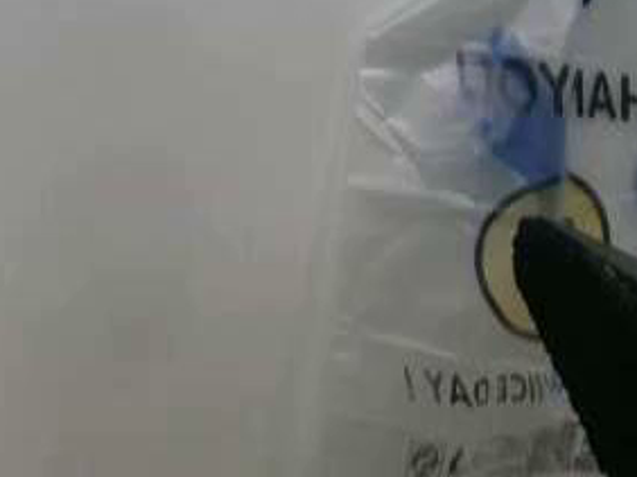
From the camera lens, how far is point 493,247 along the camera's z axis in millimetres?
488

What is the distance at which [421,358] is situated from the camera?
48.5 cm

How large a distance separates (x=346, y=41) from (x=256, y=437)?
207mm

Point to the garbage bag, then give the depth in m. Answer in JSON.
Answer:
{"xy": [434, 308], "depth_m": 0.484}

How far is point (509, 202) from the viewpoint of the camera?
488mm

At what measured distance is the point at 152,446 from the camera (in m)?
0.489

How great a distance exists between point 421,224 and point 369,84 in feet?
0.239

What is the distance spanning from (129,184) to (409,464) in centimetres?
22.4

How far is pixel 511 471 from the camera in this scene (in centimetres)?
54.6

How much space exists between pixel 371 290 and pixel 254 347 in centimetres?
8.3

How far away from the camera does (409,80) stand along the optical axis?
0.477 metres

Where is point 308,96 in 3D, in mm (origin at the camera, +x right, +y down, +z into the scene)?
(-9, -68, 474)

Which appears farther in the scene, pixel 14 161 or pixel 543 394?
pixel 543 394

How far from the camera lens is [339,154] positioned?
1.575 feet

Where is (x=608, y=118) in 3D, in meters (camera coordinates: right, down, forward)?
(0.186, -0.059, 0.533)

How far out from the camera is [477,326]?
1.609 ft
